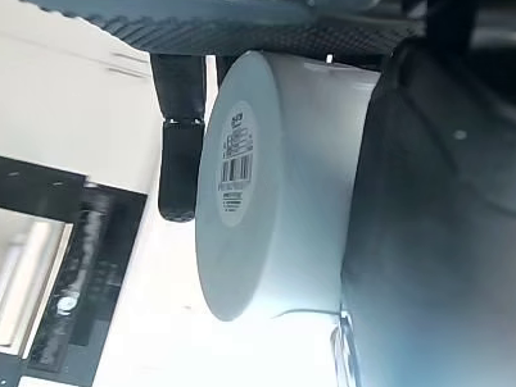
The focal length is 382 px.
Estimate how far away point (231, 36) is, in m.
0.09
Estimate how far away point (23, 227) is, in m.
0.89
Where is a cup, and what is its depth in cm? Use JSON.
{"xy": [271, 192], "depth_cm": 7.0}
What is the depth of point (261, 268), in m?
0.07
